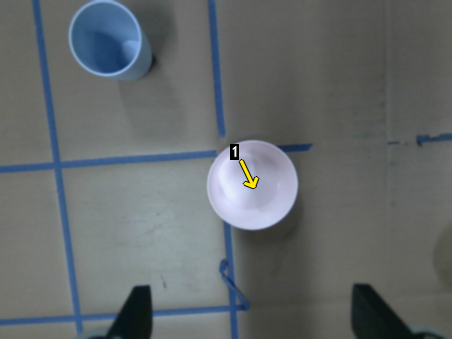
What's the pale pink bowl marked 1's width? 12.1 centimetres
